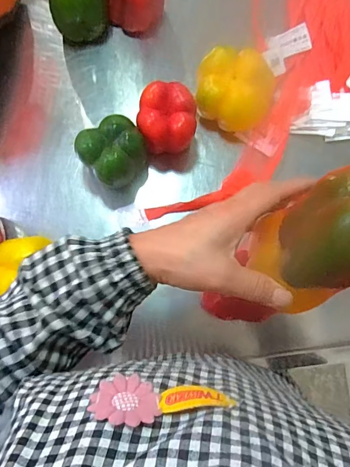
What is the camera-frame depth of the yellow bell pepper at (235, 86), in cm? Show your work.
Edges: (235, 49), (235, 136)
Physical size across the line of sight ≈ 11.6 cm
Size in pixels = 136 - 49 = 87 px
Focal length ≈ 390 px
Depth = focal length × physical size / size in pixels = 390 × 11.6 / 87 = 52.0 cm
